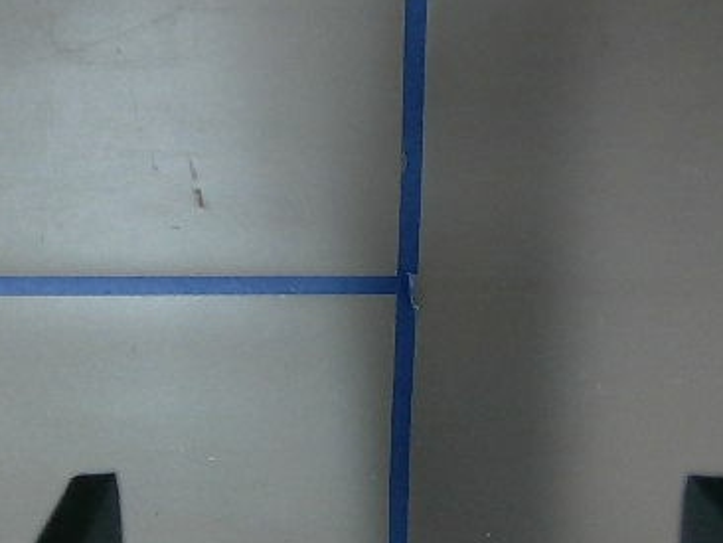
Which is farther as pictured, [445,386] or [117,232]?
[445,386]

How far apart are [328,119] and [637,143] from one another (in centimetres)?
14.5

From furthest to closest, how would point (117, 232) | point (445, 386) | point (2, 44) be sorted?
point (445, 386)
point (117, 232)
point (2, 44)

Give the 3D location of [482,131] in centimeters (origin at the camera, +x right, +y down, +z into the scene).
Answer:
(5.7, -6.6, 43.0)

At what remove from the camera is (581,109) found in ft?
1.407

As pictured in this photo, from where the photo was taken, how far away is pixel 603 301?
0.464 meters

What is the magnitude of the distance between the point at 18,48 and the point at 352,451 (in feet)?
0.850

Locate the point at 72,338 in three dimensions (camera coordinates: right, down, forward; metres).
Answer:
(-0.145, 0.034, 0.459)

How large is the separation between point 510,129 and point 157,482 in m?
0.258

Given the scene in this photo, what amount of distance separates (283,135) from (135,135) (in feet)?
0.227

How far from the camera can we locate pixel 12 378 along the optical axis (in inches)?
18.31

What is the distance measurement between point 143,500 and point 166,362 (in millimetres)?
82

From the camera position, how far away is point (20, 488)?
0.489 m

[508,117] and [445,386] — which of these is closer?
[508,117]

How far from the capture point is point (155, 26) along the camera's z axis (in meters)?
0.405

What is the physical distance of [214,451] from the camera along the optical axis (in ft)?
1.591

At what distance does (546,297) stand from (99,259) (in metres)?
0.219

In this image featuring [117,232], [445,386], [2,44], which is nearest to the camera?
[2,44]

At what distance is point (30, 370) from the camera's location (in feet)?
1.523

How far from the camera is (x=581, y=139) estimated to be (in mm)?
434

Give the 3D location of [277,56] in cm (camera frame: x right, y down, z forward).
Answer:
(-3.8, -9.8, 41.3)

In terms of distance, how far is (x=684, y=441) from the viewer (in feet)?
1.624

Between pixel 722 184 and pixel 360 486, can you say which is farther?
pixel 360 486
